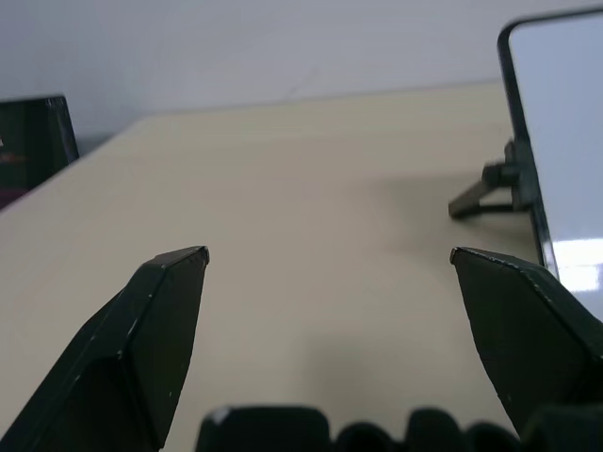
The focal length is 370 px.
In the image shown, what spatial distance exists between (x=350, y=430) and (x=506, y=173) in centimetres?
16.9

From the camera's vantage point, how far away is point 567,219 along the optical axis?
0.17 meters

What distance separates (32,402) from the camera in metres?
0.06

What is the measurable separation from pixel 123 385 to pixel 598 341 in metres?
0.08

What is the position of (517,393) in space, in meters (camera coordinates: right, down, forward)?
(0.044, 0.034, 0.074)

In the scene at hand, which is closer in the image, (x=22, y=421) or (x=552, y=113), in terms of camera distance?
(x=22, y=421)

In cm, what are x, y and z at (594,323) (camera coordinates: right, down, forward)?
(5.1, 1.7, 6.4)

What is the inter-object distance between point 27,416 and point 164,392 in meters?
0.02

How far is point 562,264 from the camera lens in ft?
0.54

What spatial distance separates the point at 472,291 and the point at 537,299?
0.082 ft

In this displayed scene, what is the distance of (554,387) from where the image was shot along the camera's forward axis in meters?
0.07

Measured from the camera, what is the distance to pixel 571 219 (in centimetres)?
17.0

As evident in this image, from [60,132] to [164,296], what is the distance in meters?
0.73

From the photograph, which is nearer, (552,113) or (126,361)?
(126,361)

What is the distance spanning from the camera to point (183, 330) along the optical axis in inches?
3.21

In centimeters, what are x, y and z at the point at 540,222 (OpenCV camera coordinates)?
(11.2, -0.2, 17.2)

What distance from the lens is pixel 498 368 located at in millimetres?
80

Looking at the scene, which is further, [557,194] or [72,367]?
[557,194]

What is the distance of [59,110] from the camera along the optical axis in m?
0.65

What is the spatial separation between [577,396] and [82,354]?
82 mm

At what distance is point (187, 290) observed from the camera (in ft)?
0.28
